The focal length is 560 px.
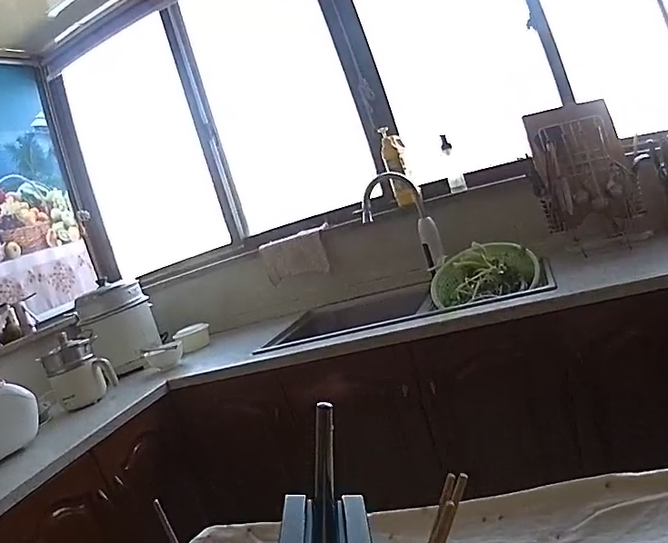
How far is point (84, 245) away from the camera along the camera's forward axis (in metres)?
2.32

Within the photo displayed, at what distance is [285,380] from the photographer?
1.41m

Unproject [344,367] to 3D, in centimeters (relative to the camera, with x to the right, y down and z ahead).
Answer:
(2.7, 23.3, 135.4)

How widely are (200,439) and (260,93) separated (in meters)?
1.31

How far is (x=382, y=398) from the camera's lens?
52.73 inches

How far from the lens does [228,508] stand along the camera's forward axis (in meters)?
1.55

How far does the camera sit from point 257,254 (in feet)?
6.48

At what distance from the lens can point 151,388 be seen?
1.49 metres

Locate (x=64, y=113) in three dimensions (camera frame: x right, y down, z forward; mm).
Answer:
(-1214, -774, 2304)

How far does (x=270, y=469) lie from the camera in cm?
147.4

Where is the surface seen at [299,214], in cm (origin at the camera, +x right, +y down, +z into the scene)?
(-13.0, -21.8, 213.5)

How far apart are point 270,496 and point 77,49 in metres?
2.08

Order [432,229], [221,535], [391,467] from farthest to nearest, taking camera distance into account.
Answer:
1. [432,229]
2. [391,467]
3. [221,535]

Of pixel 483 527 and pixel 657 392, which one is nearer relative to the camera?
pixel 483 527

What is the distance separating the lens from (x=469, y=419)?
1.28 meters

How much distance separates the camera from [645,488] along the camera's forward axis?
0.47 metres

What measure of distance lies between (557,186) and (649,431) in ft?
2.29

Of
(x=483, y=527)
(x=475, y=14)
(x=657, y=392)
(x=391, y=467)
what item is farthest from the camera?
(x=475, y=14)

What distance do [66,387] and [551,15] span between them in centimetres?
197.3

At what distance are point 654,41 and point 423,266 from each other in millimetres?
1148

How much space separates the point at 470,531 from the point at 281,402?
0.96m

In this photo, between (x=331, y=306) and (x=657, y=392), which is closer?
(x=657, y=392)

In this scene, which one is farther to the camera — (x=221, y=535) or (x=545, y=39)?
(x=545, y=39)
